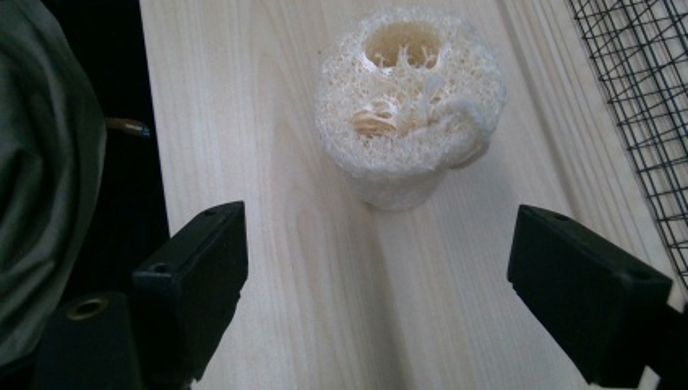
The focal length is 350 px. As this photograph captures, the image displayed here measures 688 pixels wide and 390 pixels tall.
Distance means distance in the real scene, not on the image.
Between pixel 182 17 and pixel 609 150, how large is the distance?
0.833 ft

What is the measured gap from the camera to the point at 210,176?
192 millimetres

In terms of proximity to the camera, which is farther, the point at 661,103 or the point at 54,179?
the point at 54,179

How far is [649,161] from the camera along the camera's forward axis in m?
0.182

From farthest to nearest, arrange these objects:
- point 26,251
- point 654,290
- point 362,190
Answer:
point 26,251
point 362,190
point 654,290

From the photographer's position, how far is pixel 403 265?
0.178 metres

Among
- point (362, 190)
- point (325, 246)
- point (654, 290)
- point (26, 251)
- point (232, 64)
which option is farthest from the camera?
point (26, 251)

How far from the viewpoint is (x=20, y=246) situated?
24.1cm

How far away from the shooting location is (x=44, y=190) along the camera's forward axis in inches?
10.04

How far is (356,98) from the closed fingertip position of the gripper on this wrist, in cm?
3.8

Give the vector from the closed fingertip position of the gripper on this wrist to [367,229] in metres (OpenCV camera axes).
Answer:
(0.004, 0.012, 0.070)

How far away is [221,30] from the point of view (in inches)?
8.26

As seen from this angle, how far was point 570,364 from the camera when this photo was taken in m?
0.165

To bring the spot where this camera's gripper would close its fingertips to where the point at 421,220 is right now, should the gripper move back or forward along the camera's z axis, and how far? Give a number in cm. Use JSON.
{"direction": "forward", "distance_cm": 6.9}

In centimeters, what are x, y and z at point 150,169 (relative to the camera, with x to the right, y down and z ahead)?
(-17.7, -2.3, 32.2)

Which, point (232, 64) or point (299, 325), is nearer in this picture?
point (299, 325)

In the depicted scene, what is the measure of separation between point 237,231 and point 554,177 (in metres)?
0.166

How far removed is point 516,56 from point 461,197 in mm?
88

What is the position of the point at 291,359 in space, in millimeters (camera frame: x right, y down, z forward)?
(-25, 81, 172)

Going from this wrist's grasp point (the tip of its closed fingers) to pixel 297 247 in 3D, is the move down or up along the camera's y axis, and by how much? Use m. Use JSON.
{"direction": "down", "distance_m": 0.021}

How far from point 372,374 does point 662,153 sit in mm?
187

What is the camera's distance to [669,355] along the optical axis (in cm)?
6.1

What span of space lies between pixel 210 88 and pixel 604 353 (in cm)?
20.7

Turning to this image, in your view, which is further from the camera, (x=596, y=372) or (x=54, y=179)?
(x=54, y=179)

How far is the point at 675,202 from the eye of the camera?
177mm

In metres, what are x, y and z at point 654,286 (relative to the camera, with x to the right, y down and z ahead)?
(0.054, 0.016, 0.061)

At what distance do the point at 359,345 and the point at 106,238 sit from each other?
0.223 metres
